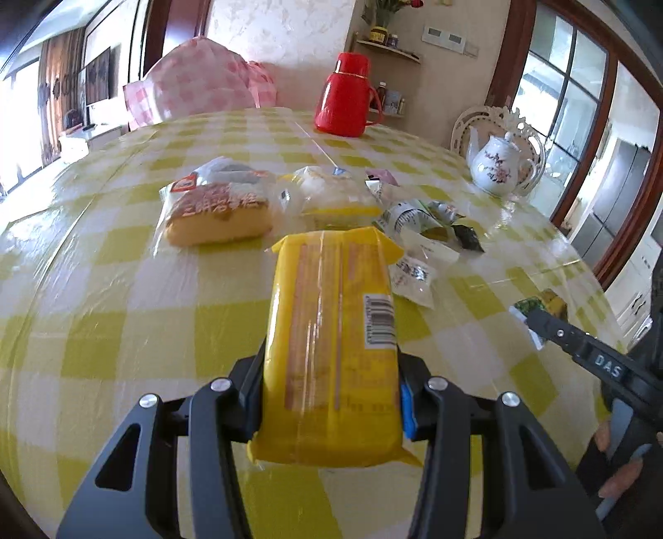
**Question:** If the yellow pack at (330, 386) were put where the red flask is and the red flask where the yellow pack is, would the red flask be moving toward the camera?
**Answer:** Yes.

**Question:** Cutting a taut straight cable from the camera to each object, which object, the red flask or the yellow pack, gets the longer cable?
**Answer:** The red flask.

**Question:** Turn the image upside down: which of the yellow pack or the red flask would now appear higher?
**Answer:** The yellow pack.

